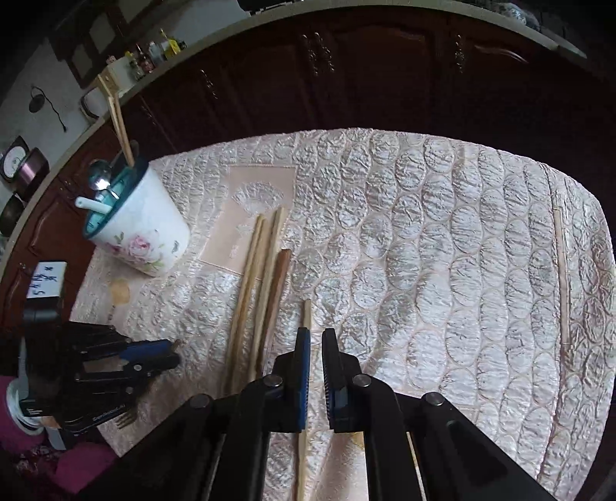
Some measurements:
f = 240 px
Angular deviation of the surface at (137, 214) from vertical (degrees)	7
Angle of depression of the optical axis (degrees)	51
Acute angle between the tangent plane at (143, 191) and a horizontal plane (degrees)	85
